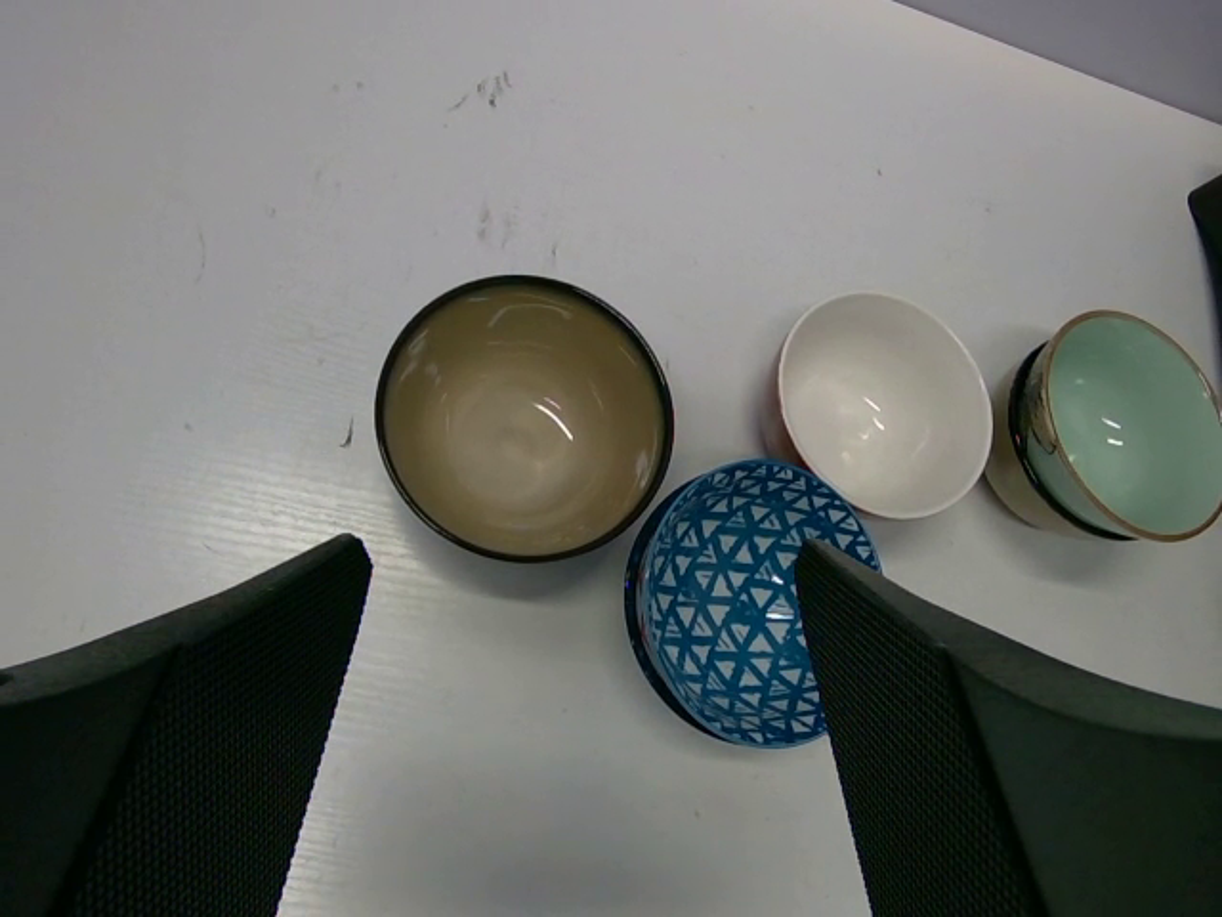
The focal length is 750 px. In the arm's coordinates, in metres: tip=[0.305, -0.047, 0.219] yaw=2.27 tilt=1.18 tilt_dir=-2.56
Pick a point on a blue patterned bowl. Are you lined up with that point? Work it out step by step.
Blue patterned bowl: pixel (715, 600)
Where the gripper would land if lowered vertically: (477, 622)
Offset right in the image ≈ 0.109 m
Offset up in the image ≈ 0.012 m
Image right, in the arm's axes = (cos(yaw), sin(yaw)) = (cos(2.27), sin(2.27)) = (-0.644, 0.765)
Image up, in the arm's axes = (-sin(yaw), cos(yaw)) = (-0.765, -0.644)
Move = offset right * image right + offset up * image up = 0.109 * (-0.644, 0.765) + 0.012 * (-0.765, -0.644) = (-0.079, 0.076) m
New position = tip + move = (0.305, -0.047) + (-0.079, 0.076) = (0.226, 0.029) m
Length of the move = sqrt((-0.079)^2 + 0.076^2) = 0.110 m
Lined up (within 0.02 m)? 0.110 >= 0.02, so no
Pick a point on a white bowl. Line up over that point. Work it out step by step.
White bowl: pixel (884, 396)
Where the gripper would land if lowered vertically: (477, 622)
Offset right in the image ≈ 0.209 m
Offset up in the image ≈ 0.125 m
Image right, in the arm's axes = (cos(yaw), sin(yaw)) = (cos(2.27), sin(2.27)) = (-0.644, 0.765)
Image up, in the arm's axes = (-sin(yaw), cos(yaw)) = (-0.765, -0.644)
Move = offset right * image right + offset up * image up = 0.209 * (-0.644, 0.765) + 0.125 * (-0.765, -0.644) = (-0.230, 0.079) m
New position = tip + move = (0.305, -0.047) + (-0.230, 0.079) = (0.075, 0.032) m
Length of the move = sqrt((-0.230)^2 + 0.079^2) = 0.243 m
Lined up already (within 0.02 m)? 0.243 >= 0.02, so no
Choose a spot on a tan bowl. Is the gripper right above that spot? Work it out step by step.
Tan bowl: pixel (524, 421)
Where the gripper would land if lowered vertically: (477, 622)
Offset right in the image ≈ 0.015 m
Offset up in the image ≈ 0.094 m
Image right, in the arm's axes = (cos(yaw), sin(yaw)) = (cos(2.27), sin(2.27)) = (-0.644, 0.765)
Image up, in the arm's axes = (-sin(yaw), cos(yaw)) = (-0.765, -0.644)
Move = offset right * image right + offset up * image up = 0.015 * (-0.644, 0.765) + 0.094 * (-0.765, -0.644) = (-0.082, -0.049) m
New position = tip + move = (0.305, -0.047) + (-0.082, -0.049) = (0.223, -0.096) m
Length of the move = sqrt((-0.082)^2 + (-0.049)^2) = 0.096 m
Lined up (within 0.02 m)? 0.096 >= 0.02, so no
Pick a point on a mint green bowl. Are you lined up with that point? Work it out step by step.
Mint green bowl: pixel (1121, 421)
Where the gripper would land if lowered vertically: (477, 622)
Offset right in the image ≈ 0.341 m
Offset up in the image ≈ 0.115 m
Image right, in the arm's axes = (cos(yaw), sin(yaw)) = (cos(2.27), sin(2.27)) = (-0.644, 0.765)
Image up, in the arm's axes = (-sin(yaw), cos(yaw)) = (-0.765, -0.644)
Move = offset right * image right + offset up * image up = 0.341 * (-0.644, 0.765) + 0.115 * (-0.765, -0.644) = (-0.308, 0.187) m
New position = tip + move = (0.305, -0.047) + (-0.308, 0.187) = (-0.003, 0.140) m
Length of the move = sqrt((-0.308)^2 + 0.187^2) = 0.360 m
Lined up (within 0.02 m)? 0.360 >= 0.02, so no
